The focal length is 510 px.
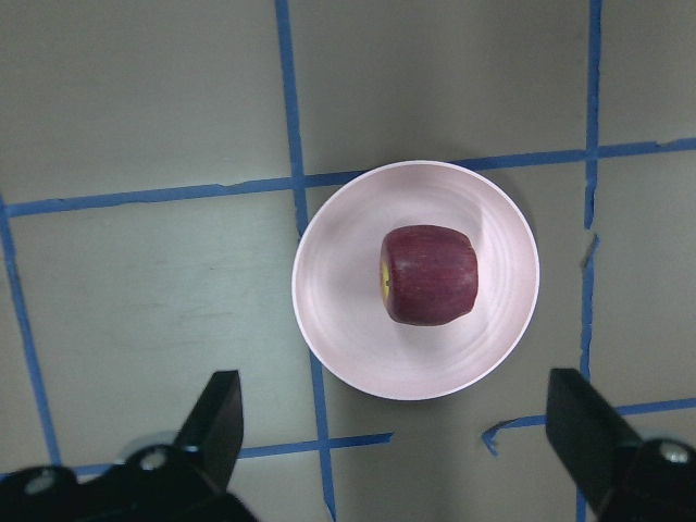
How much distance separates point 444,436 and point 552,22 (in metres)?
0.363

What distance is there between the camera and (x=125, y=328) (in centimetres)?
43.3

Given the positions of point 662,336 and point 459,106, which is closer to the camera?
point 459,106

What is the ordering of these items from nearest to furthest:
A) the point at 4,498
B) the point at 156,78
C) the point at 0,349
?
the point at 4,498
the point at 156,78
the point at 0,349

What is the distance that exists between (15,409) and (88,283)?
0.137 metres

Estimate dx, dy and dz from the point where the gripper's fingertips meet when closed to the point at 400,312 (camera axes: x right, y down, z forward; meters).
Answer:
(0.020, -0.001, 0.201)

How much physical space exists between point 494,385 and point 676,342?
0.170 metres

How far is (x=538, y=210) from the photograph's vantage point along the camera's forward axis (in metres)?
0.425

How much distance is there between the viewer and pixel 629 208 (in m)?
0.429

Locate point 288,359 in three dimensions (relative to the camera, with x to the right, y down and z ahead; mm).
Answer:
(-60, 88, 446)

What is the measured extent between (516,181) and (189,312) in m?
0.295

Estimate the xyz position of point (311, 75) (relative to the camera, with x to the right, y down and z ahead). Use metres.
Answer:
(-0.035, -0.142, 0.395)

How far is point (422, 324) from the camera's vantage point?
372 mm

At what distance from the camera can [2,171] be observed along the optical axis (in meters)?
0.400

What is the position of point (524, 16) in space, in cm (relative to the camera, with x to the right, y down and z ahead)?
(13.0, -18.7, 39.2)

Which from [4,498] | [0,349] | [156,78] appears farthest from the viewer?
[0,349]

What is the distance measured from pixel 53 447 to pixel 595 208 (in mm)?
518

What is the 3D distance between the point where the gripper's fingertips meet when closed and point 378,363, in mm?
284

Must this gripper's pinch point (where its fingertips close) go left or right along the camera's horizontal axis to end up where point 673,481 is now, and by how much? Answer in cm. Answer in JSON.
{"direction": "right", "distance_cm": 4.6}

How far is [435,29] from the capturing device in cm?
39.1

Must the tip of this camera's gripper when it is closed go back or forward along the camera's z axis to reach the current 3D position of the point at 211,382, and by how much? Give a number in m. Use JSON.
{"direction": "back", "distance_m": 0.024}

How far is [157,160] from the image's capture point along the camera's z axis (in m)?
0.403

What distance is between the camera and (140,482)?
0.093 meters

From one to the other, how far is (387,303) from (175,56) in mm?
247

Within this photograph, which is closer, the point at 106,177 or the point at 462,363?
the point at 106,177

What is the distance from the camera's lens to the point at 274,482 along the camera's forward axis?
1.549ft

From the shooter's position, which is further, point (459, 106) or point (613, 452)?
point (459, 106)
